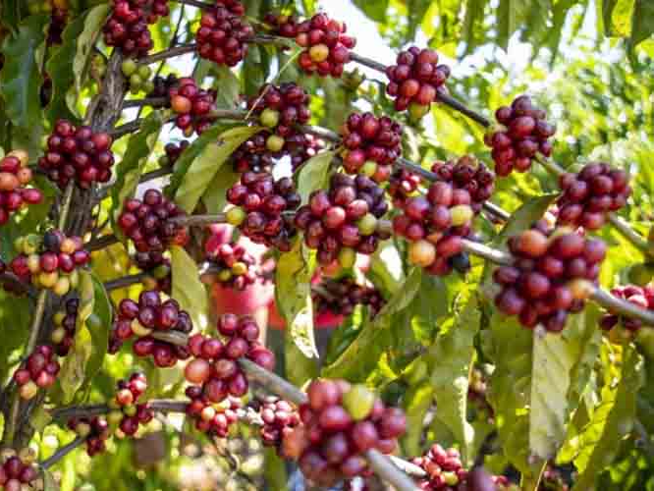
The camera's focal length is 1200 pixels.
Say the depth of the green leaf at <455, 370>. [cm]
73.8
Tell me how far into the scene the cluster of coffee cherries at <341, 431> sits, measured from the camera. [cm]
54.3
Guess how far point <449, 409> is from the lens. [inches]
30.0
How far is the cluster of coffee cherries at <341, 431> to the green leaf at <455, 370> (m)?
0.214
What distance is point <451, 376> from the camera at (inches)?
29.2
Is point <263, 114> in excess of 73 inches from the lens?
no
